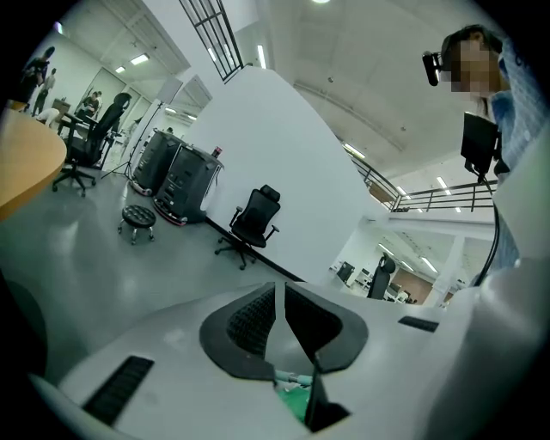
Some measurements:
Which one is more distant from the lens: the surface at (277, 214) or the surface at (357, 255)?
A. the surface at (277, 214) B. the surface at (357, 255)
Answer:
B.
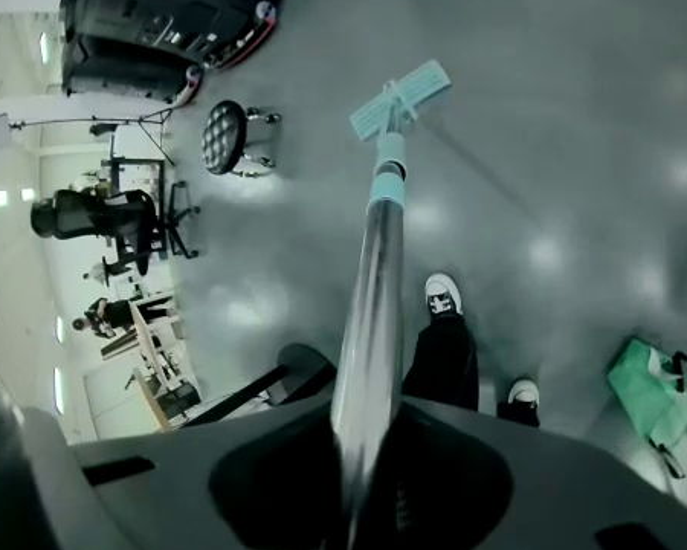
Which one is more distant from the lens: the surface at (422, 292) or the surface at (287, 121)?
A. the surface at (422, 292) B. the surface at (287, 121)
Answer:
B.
